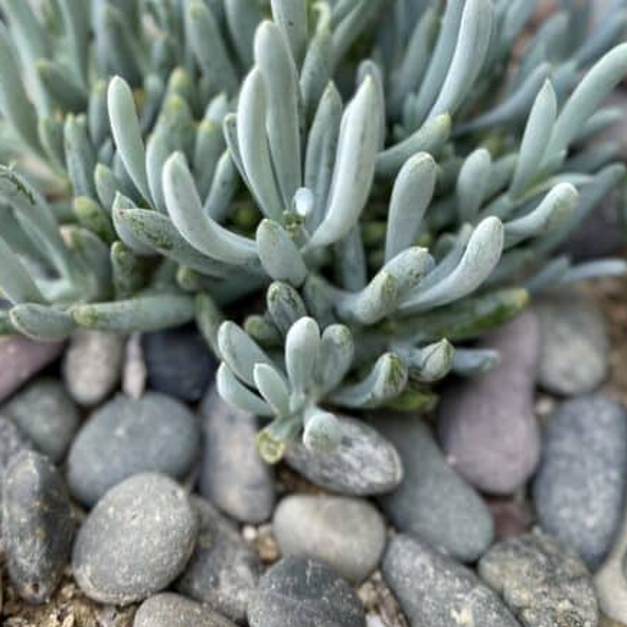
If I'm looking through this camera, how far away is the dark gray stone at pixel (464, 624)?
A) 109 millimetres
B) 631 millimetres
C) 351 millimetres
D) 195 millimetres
B
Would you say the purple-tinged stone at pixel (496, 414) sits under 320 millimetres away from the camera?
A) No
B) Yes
A
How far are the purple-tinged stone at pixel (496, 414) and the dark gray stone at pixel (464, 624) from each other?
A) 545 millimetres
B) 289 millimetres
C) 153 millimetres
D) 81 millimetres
D
